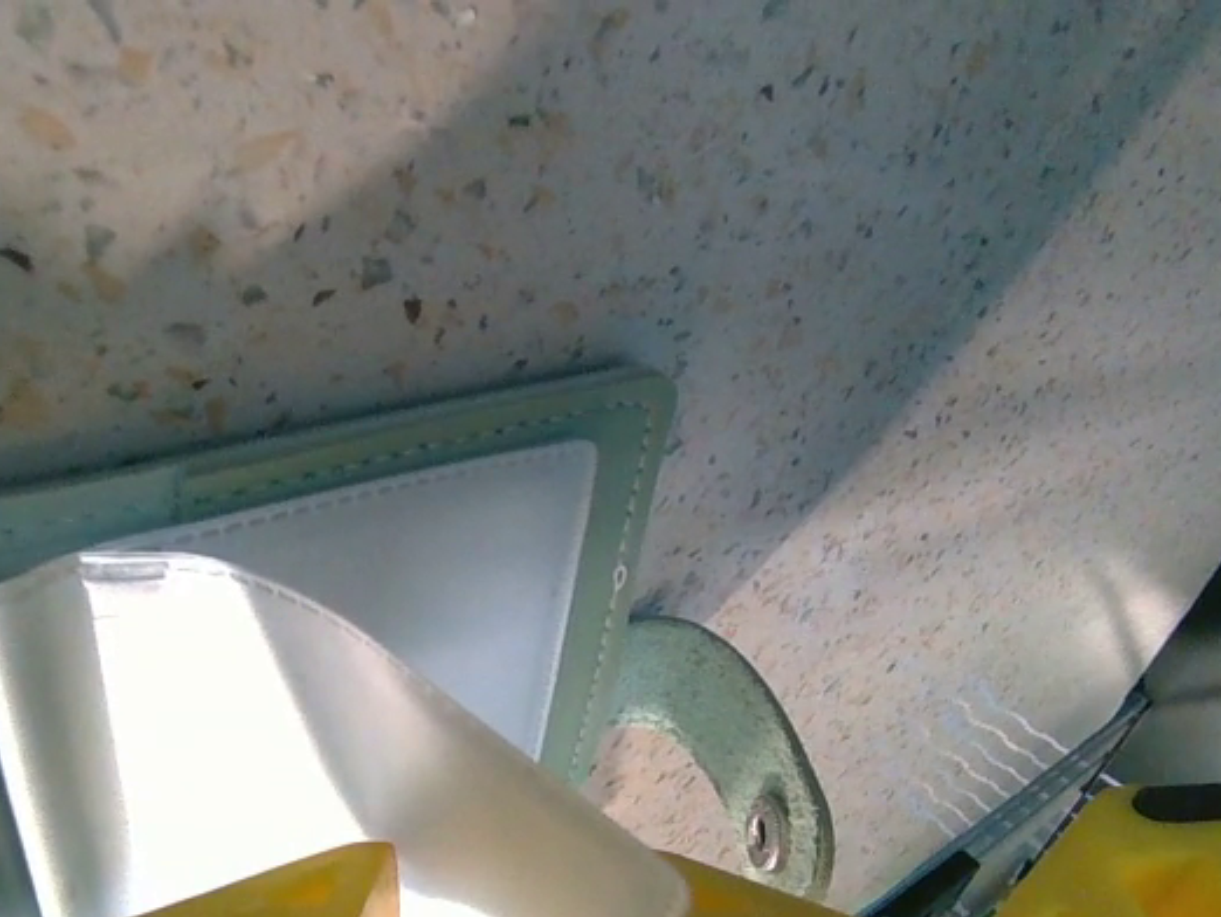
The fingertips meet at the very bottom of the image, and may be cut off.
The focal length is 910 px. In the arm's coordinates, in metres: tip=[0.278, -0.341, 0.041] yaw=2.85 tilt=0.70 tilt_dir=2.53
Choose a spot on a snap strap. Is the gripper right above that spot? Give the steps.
Snap strap: at (728, 738)
Going straight down, the gripper lands at: (505, 894)
Offset right in the image ≈ 0.047 m
Offset up in the image ≈ -0.016 m (measured in the arm's xy plane; from this camera angle, the point appears above the landing spot)
Image right, in the arm's axes = (cos(yaw), sin(yaw)) = (cos(2.85), sin(2.85)) = (-0.958, 0.287)
Image up, in the arm's axes = (-sin(yaw), cos(yaw)) = (-0.287, -0.958)
Move = offset right × image right + offset up × image up = 0.047 × (-0.958, 0.287) + (-0.016) × (-0.287, -0.958) = (-0.040, 0.029) m
New position = tip + move = (0.278, -0.341) + (-0.040, 0.029) = (0.238, -0.312) m
Distance to move = √((-0.040)² + 0.029²) = 0.049 m
Lined up (within 0.02 m)? 0.049 ≥ 0.02, so no
